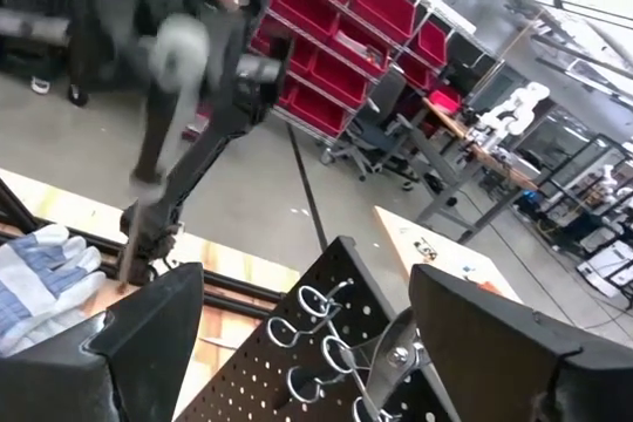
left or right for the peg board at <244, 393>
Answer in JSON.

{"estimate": "left"}

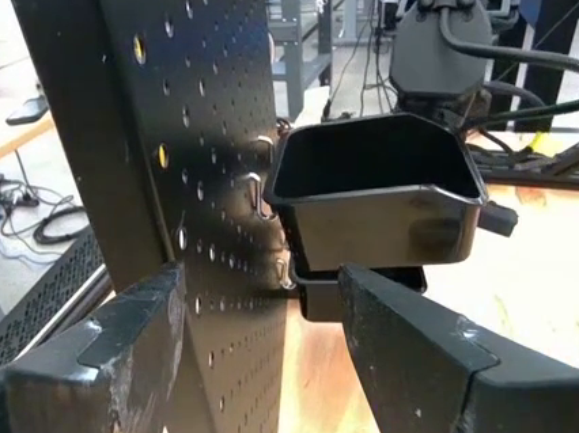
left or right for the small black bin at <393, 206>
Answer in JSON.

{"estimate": "right"}

